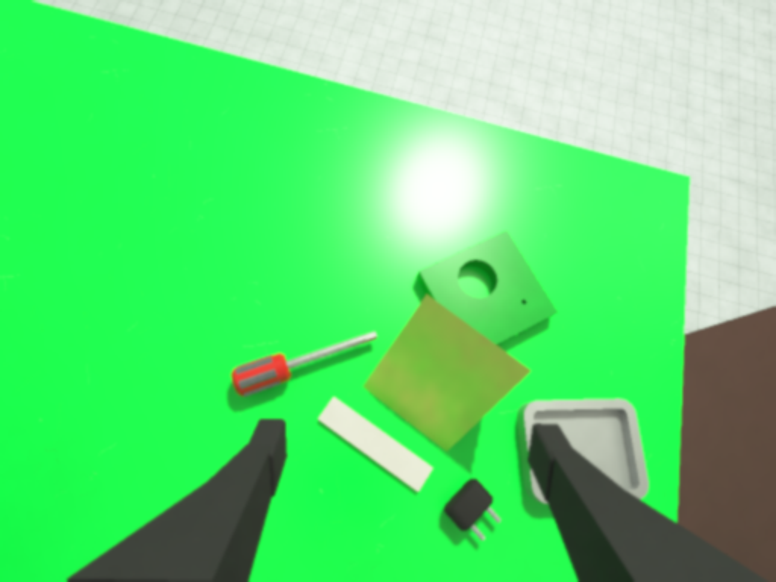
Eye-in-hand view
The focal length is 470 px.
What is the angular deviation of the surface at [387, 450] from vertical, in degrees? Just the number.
90
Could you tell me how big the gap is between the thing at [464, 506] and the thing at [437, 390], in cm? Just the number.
3
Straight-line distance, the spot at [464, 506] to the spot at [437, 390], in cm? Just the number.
9
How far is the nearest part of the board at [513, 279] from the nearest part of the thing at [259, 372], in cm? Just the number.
6
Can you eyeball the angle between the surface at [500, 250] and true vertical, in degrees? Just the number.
90
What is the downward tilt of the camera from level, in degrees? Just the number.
71
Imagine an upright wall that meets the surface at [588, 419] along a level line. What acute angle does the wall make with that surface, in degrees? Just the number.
90
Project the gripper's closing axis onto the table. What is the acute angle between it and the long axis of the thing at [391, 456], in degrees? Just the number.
33
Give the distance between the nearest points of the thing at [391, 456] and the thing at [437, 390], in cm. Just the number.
2
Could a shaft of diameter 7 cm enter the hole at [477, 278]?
no
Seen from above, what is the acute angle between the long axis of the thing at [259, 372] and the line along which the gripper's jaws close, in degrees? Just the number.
22
